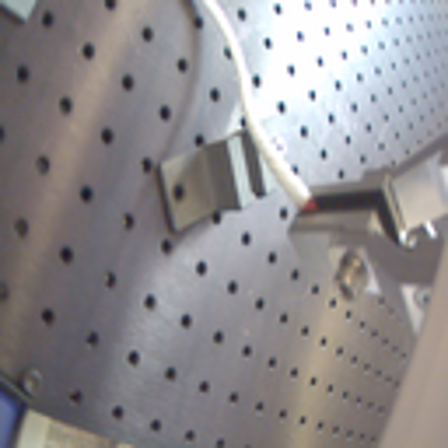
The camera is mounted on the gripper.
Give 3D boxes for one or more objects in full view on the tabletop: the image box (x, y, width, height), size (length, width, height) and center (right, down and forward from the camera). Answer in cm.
1. metal bracket: [161, 130, 115, 101], [5.5, 3.0, 2.8], [-0.4, -1.8, 20.1] cm

